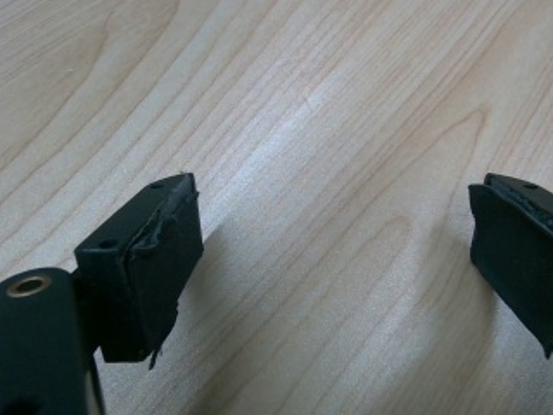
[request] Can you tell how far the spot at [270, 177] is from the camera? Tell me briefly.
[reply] The spot at [270, 177] sits 4.5 in from the camera.
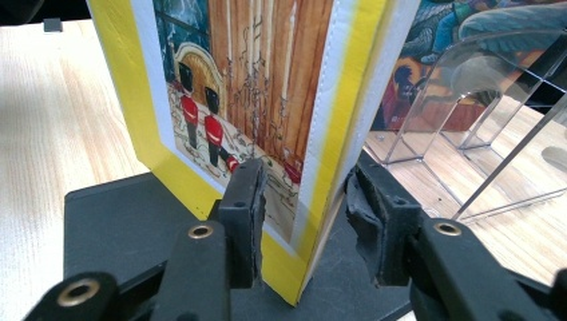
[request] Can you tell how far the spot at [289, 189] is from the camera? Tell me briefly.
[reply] The spot at [289, 189] sits 3.6 in from the camera.
